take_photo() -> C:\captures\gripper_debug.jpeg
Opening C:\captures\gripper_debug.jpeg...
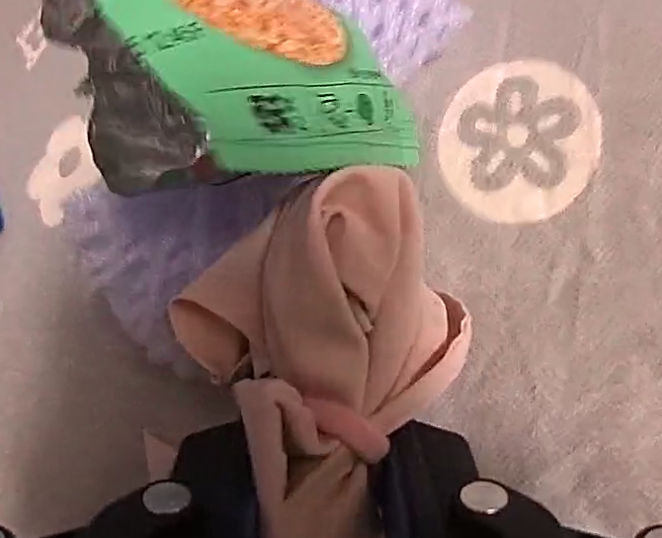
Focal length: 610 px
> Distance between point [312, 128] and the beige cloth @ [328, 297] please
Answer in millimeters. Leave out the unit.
27
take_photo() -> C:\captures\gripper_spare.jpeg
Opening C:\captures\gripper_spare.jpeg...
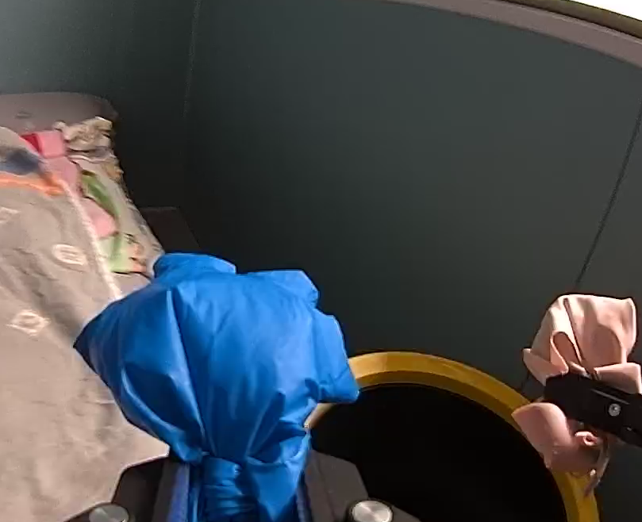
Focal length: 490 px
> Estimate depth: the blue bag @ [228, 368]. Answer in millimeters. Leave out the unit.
94
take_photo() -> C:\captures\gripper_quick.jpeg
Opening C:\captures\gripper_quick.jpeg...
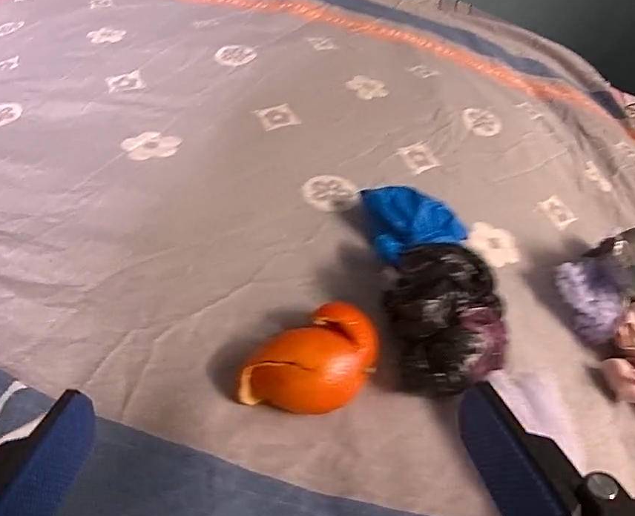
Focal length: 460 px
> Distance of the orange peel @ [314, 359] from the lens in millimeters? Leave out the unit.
196
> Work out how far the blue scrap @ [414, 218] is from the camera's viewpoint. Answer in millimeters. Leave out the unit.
292
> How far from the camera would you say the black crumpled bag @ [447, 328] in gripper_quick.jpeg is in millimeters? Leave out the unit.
222
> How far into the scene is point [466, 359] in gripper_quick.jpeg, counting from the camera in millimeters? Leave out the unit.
217
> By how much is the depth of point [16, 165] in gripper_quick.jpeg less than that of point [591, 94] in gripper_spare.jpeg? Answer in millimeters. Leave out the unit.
129
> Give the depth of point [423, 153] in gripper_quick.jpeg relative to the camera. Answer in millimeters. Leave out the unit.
413
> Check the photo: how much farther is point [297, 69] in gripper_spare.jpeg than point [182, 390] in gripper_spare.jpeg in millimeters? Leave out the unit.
853
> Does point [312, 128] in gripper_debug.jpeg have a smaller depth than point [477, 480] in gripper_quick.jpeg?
Yes.
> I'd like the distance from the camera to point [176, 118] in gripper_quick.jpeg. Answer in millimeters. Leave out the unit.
373
